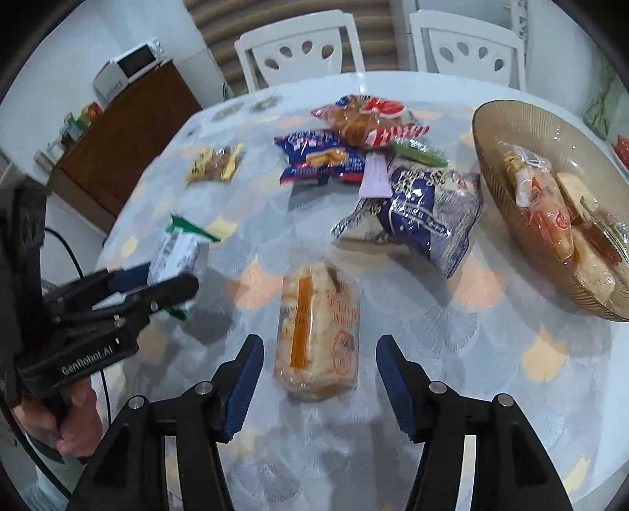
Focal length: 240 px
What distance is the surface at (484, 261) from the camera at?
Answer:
Its depth is about 0.170 metres.
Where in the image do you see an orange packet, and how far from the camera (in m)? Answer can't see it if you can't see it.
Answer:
(319, 330), 0.134 metres
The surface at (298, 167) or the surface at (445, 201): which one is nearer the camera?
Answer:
The surface at (445, 201) is the nearer one.
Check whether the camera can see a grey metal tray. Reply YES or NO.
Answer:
NO
